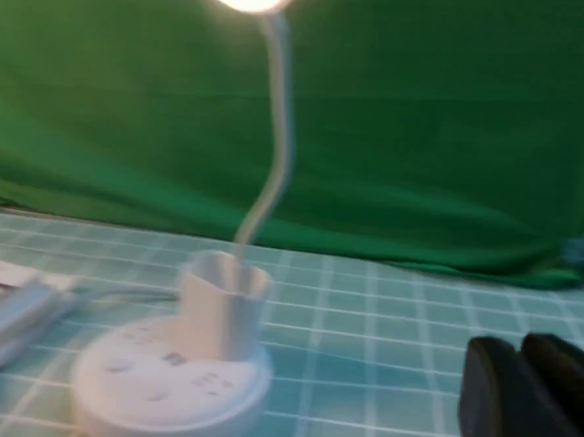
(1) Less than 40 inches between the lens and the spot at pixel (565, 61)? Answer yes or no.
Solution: Yes
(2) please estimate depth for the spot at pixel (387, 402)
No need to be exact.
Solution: Around 44 centimeters
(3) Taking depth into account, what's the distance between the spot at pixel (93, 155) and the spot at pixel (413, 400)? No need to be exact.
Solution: Around 43 centimeters
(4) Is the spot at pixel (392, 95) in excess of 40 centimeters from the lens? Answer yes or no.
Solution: Yes
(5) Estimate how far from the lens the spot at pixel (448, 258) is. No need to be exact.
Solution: Around 64 centimeters
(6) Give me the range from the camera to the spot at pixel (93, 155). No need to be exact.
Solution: Around 66 centimeters
